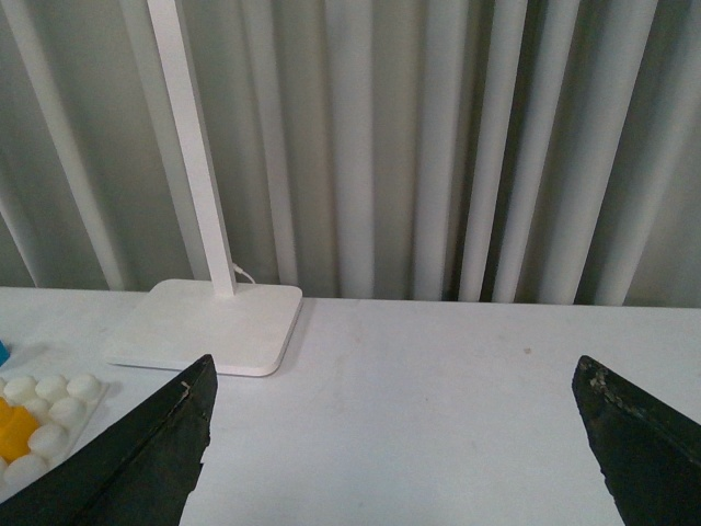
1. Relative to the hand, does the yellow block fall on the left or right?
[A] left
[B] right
A
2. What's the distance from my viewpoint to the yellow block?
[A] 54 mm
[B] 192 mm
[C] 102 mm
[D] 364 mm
D
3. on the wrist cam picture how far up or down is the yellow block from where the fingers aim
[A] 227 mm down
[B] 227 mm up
A
